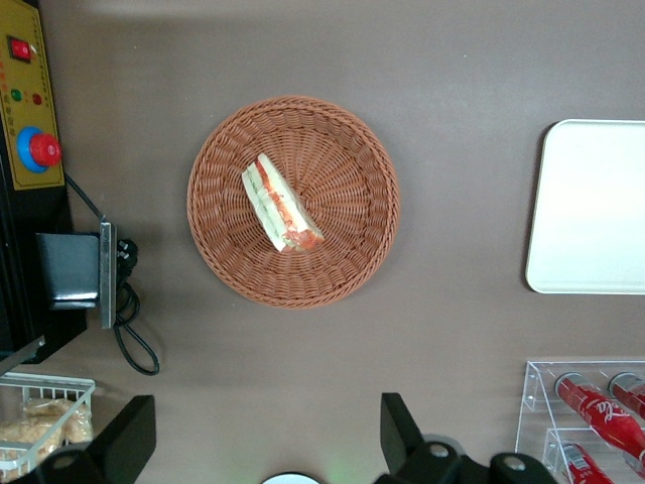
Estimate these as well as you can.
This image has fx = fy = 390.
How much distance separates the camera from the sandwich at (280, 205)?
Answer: approximately 494 mm
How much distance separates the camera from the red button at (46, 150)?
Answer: approximately 504 mm
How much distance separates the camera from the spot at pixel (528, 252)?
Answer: approximately 611 mm
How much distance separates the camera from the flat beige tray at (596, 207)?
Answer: approximately 597 mm
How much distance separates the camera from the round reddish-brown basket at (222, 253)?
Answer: approximately 571 mm
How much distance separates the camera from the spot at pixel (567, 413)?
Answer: approximately 676 mm
